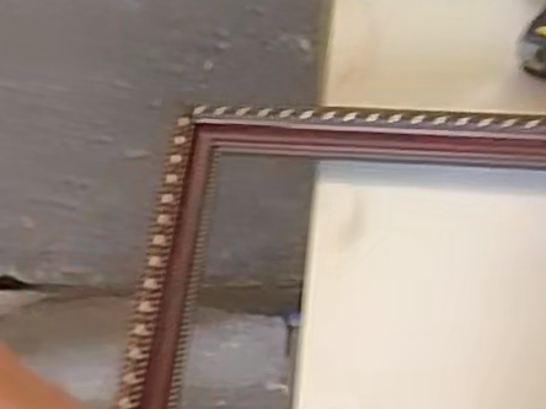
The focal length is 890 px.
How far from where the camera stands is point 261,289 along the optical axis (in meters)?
1.251

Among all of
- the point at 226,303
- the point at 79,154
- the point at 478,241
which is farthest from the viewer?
the point at 79,154

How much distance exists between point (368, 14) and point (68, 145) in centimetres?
96.5

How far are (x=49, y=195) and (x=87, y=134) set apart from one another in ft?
0.370

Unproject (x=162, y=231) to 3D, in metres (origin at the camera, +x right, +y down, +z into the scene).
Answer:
(-0.053, 0.013, 0.431)

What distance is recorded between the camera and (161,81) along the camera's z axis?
1.394m

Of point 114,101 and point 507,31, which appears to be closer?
point 507,31

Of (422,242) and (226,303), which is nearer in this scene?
(422,242)

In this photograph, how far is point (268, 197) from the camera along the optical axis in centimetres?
124.4

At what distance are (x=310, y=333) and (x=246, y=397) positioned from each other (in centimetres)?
77.3

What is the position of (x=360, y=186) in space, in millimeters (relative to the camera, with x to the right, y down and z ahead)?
(44, -9, 447)

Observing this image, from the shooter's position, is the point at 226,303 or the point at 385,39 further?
the point at 226,303

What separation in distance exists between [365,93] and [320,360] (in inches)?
6.14

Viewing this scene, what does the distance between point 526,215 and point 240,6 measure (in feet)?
3.613

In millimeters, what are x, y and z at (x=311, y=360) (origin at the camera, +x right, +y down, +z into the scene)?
(19, 76, 434)

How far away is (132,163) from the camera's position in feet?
4.487

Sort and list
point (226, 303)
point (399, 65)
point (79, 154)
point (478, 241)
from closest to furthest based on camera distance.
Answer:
point (478, 241)
point (399, 65)
point (226, 303)
point (79, 154)

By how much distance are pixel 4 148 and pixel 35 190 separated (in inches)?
4.01

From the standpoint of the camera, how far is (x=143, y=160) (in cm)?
136.6

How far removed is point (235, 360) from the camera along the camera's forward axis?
3.928ft

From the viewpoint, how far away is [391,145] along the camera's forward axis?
445mm

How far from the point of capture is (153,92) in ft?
4.574

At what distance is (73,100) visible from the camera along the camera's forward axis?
1424mm
